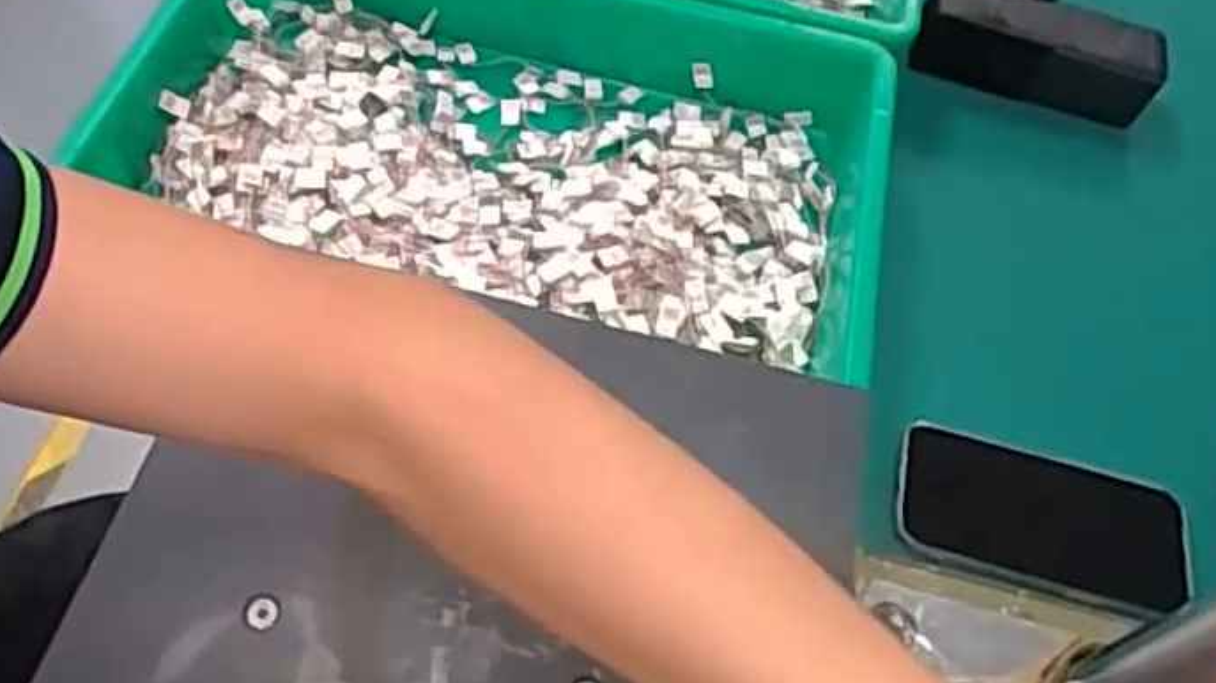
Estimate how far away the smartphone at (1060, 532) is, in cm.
56.0
